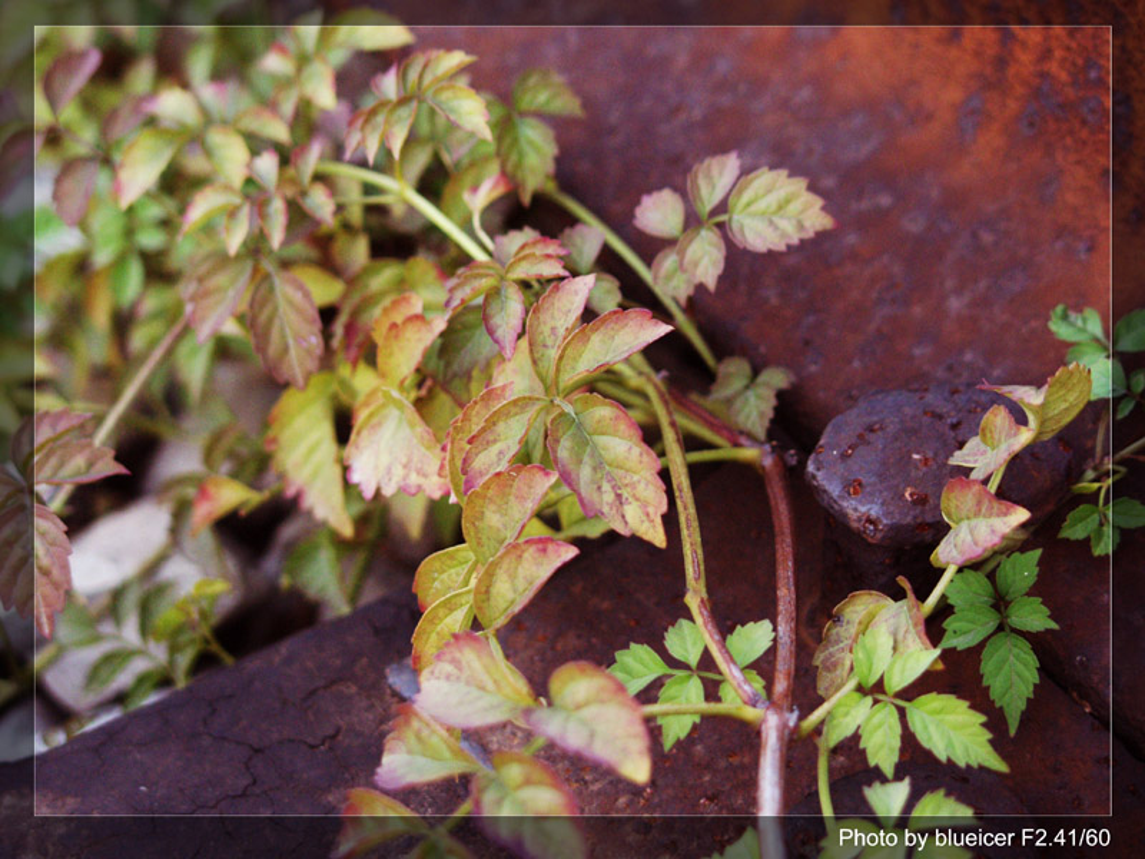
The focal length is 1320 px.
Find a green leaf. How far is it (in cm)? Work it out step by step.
Location: (309, 450)
Endpoints: (296, 390), (338, 533)
Size in the image = sqrt((338 - 296)^2 + (533 - 390)^2) = 149 px
Physical size ≈ 5.4 cm
Depth = focal length * physical size / size in the image = 1320 * 5.4 / 149 = 47.8 cm
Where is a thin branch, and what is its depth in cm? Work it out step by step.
Location: (785, 654)
Endpoints: (773, 855), (782, 460)
Size in the image = sqrt((782 - 773)^2 + (855 - 460)^2) = 395 px
Physical size ≈ 10.5 cm
Depth = focal length * physical size / size in the image = 1320 * 10.5 / 395 = 35.1 cm
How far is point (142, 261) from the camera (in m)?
0.597
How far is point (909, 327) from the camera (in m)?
0.445
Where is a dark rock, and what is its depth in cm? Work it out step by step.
Location: (915, 466)
Endpoints: (809, 468), (1078, 457)
Size in the image = sqrt((1078 - 809)^2 + (468 - 457)^2) = 269 px
Physical size ≈ 7.7 cm
Depth = focal length * physical size / size in the image = 1320 * 7.7 / 269 = 37.8 cm
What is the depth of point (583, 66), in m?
0.554
